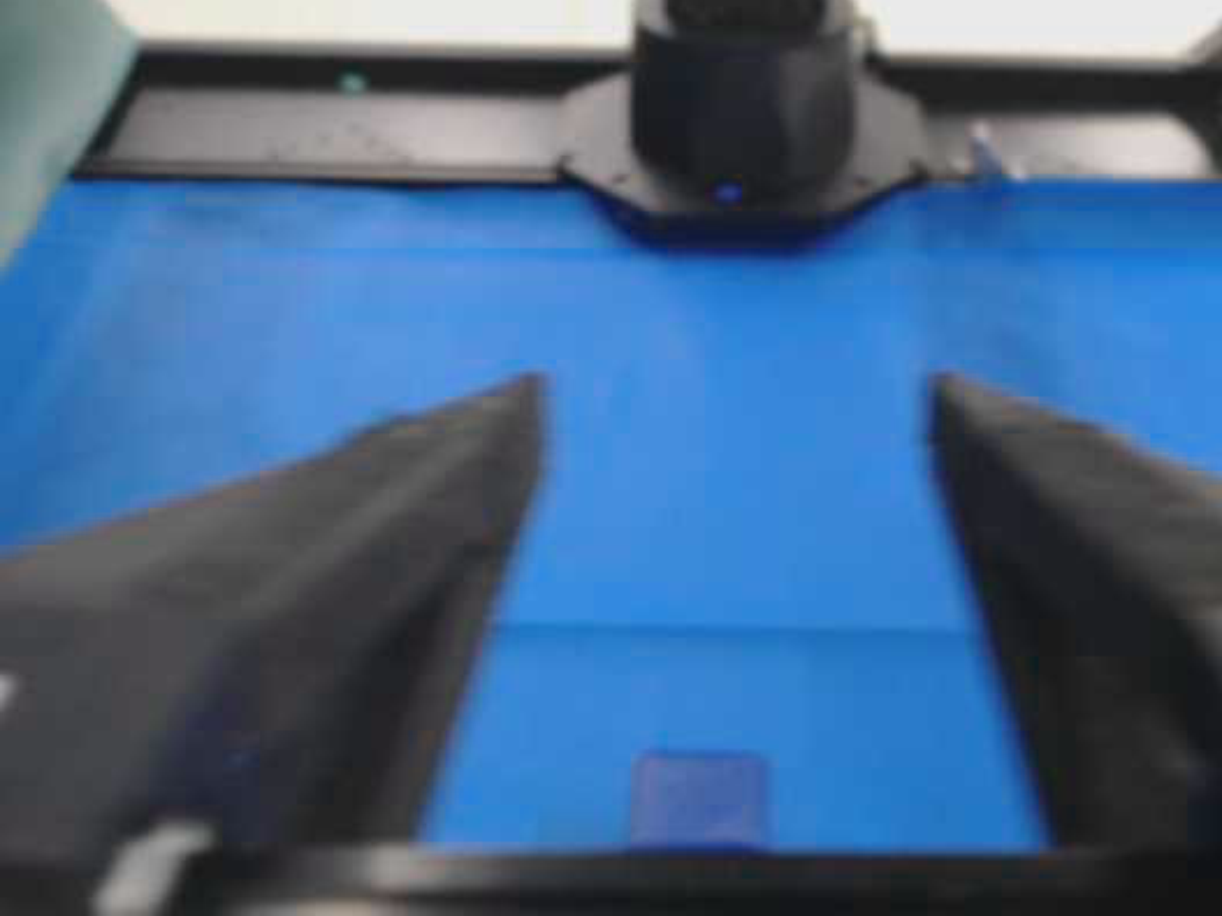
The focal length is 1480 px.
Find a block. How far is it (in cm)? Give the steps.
Position in the image: (699, 798)
Endpoints: (631, 798), (768, 798)
Size in pixels = 768 - 631 = 137 px
Physical size ≈ 3.8 cm
Distance = focal length × physical size / size in pixels = 1480 × 3.8 / 137 = 41.1 cm
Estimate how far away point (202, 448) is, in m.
0.599
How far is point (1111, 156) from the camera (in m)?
0.836
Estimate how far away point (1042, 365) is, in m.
0.659
